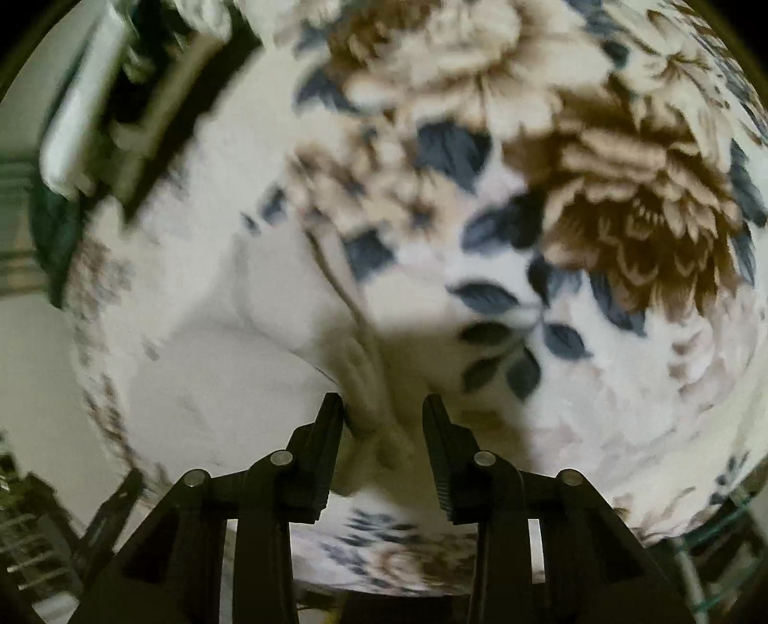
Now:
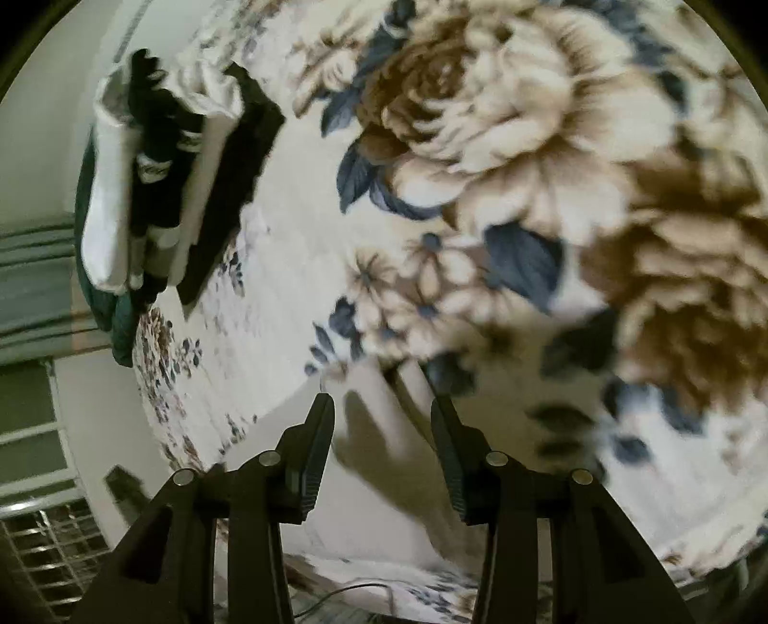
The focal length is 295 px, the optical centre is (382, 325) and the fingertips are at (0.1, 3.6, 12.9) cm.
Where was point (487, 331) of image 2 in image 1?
[410, 207]
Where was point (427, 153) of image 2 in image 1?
[380, 67]
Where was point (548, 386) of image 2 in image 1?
[470, 260]
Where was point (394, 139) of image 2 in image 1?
[355, 60]
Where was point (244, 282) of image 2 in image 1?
[185, 187]
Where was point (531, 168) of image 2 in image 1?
[469, 83]
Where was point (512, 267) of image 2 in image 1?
[439, 151]
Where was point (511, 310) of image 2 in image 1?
[435, 187]
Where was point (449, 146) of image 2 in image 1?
[400, 62]
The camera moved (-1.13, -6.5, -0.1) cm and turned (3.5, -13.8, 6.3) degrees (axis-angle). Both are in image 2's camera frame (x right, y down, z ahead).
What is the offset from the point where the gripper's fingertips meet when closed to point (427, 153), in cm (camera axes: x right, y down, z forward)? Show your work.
Same point in image 1: (380, 67)
Lens distortion: too large to triangulate
Estimated depth ~ 15.8 cm
Right of the camera ~ 2.7 cm
Down from the camera ~ -10.6 cm
Offset = (right, down, depth) - fingertips = (2.7, -10.6, 15.8) - (0.1, 3.6, 12.9) = (2.6, -14.2, 2.9) cm
Is that point where the fingertips would close? no
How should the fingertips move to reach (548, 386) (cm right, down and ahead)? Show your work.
Same point in image 1: (470, 260)
Lens distortion: too large to triangulate
Estimated depth ~ 13.7 cm
Right of the camera ~ 8.9 cm
Down from the camera ~ 3.3 cm
Offset = (right, down, depth) - fingertips = (8.9, 3.3, 13.7) - (0.1, 3.6, 12.9) = (8.8, -0.3, 0.8) cm
Is that point where the fingertips would close? no
